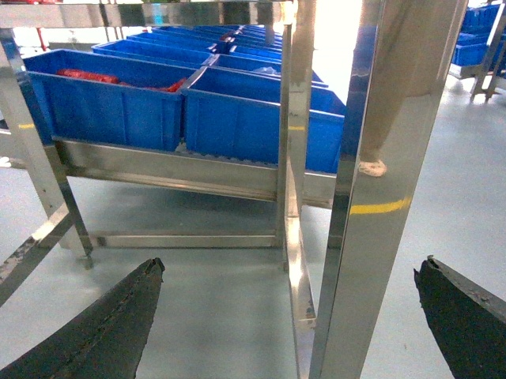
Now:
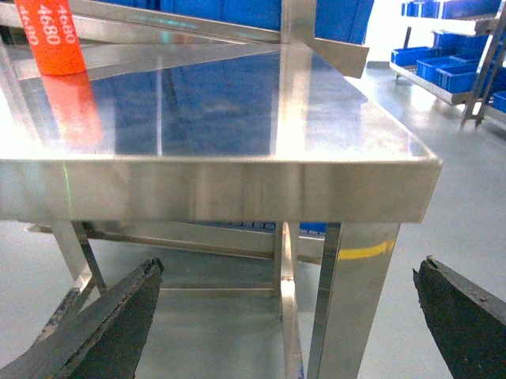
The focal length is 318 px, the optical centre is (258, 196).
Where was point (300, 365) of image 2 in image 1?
[309, 298]
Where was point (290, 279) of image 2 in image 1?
[296, 217]
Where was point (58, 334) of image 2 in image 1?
on the gripper
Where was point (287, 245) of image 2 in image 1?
[292, 173]
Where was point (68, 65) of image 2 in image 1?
out of view
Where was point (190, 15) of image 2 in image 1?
out of view
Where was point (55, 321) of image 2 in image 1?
[23, 255]
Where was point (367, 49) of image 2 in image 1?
out of view
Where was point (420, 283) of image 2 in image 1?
on the gripper
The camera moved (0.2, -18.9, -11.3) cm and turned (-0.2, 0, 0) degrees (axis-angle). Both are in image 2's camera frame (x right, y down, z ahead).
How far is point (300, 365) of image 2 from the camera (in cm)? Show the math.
In image 1: (309, 298)
Lens distortion: small
Corrected for the turn = (309, 298) rotated by (0.2, 0, 0) degrees = (309, 297)
Disparity in y = 297 − 365 = -68 px
Pixels from centre = 297 − 196 = 101 px
Depth = (focal length × move down − pixels from centre × move ahead) / disparity = (318 × (-18.9) − 101 × (-11.3)) / (-68) = (-6010.2 − (-1141.3)) / (-68) = -4868.9 / (-68) = 71.6 cm
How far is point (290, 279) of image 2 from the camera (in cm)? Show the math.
In image 1: (296, 217)
Lens distortion: small
Corrected for the turn = (296, 217) rotated by (0.2, 0, 0) degrees = (296, 216)
Disparity in y = 216 − 279 = -63 px
Pixels from centre = 216 − 196 = 20 px
Depth = (focal length × move down − pixels from centre × move ahead) / disparity = (318 × (-18.9) − 20 × (-11.3)) / (-63) = (-6010.2 − (-226)) / (-63) = -5784.2 / (-63) = 91.8 cm
